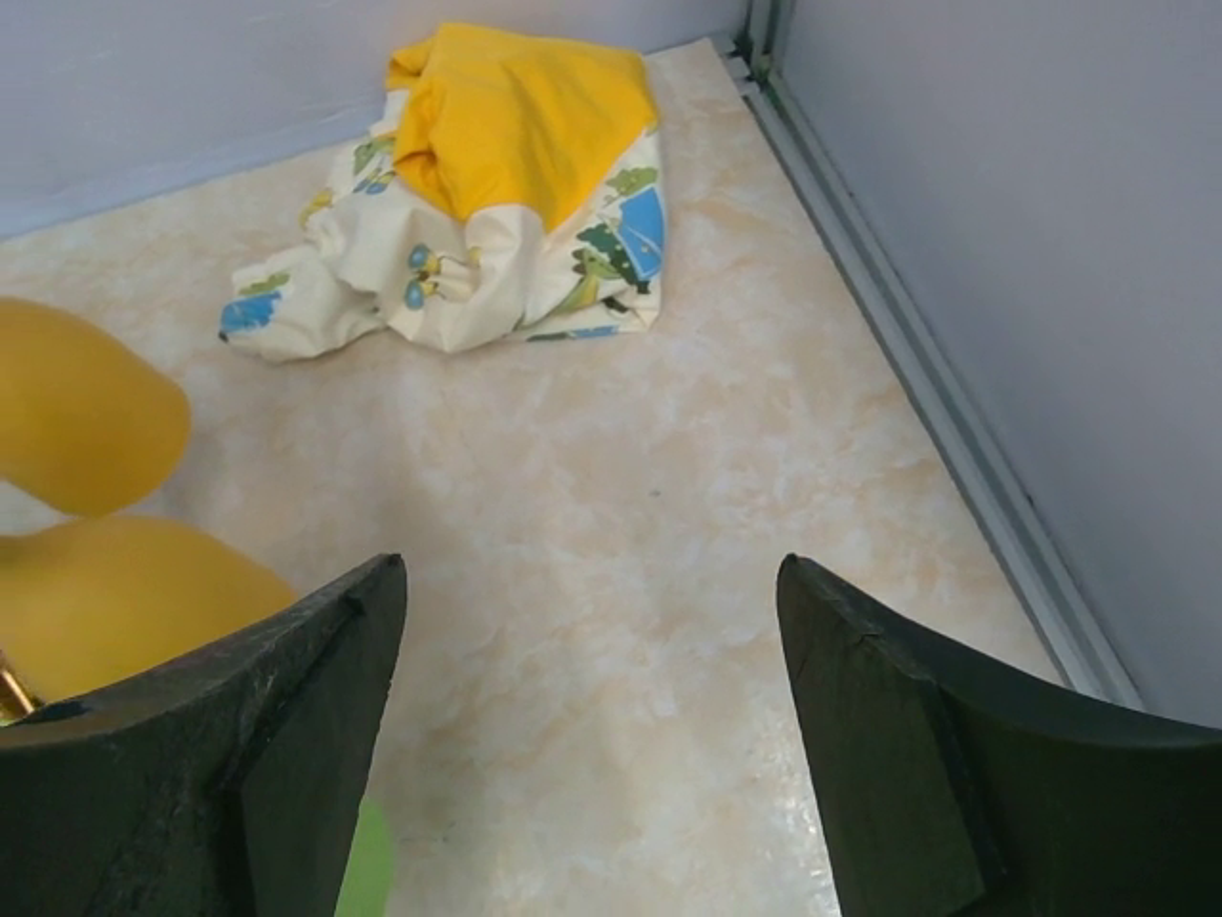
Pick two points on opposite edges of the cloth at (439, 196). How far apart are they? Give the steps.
Real span ≈ 19.6 cm
Edge pixels: (432, 39), (446, 350)
Apparent span = sqrt((446 - 432)^2 + (350 - 39)^2) = 311 px
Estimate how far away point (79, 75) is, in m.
0.489
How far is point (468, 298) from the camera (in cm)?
45.7
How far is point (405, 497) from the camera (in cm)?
45.5
